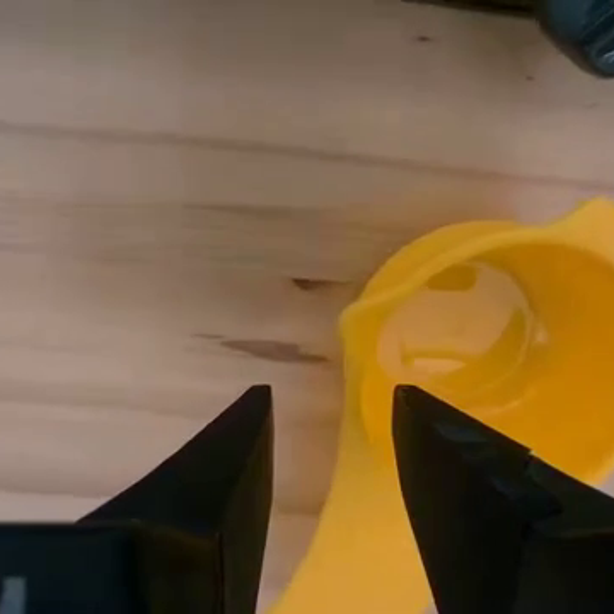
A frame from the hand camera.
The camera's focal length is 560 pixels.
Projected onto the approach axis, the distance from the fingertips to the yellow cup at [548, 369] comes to 3.2 cm.
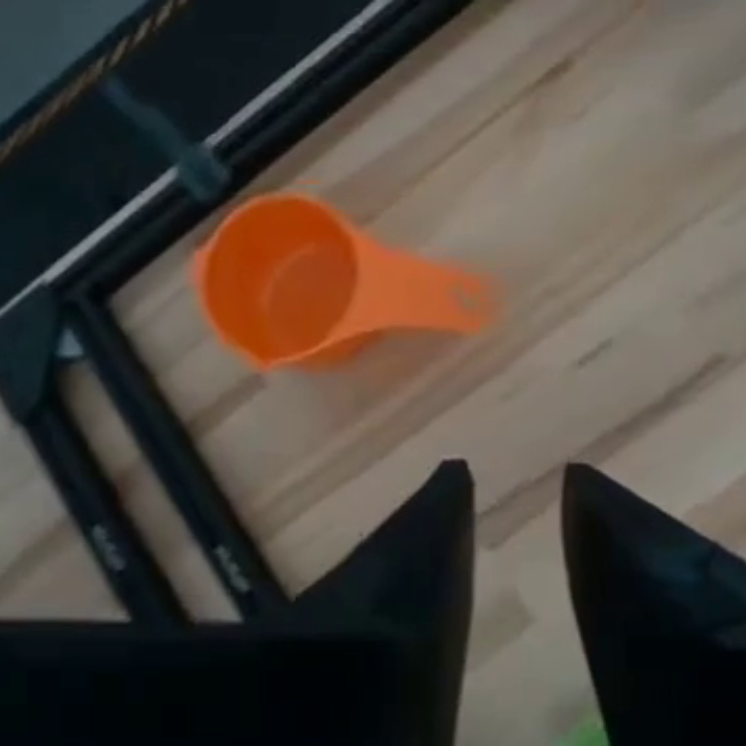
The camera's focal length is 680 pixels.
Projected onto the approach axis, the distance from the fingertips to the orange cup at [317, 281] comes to 27.4 cm.
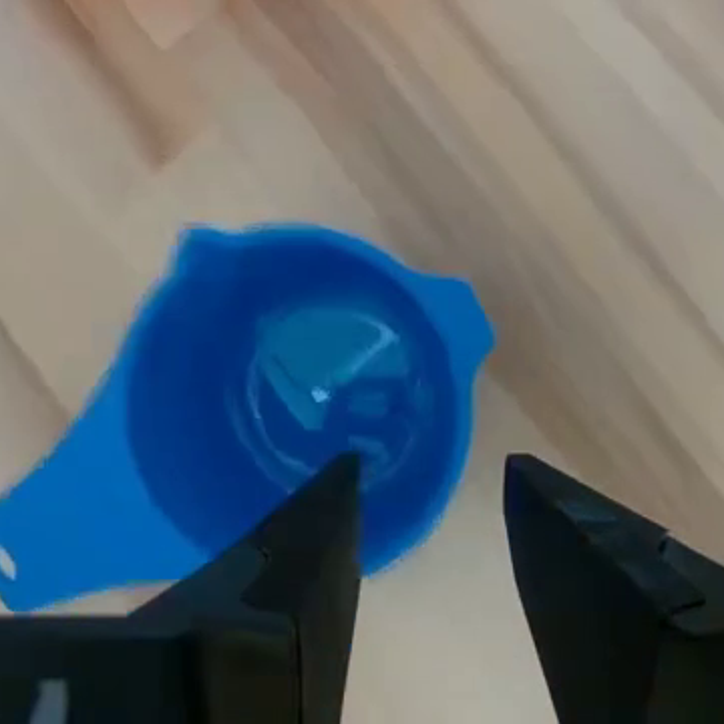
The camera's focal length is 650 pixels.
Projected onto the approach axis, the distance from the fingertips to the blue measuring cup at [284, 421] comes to 7.2 cm.
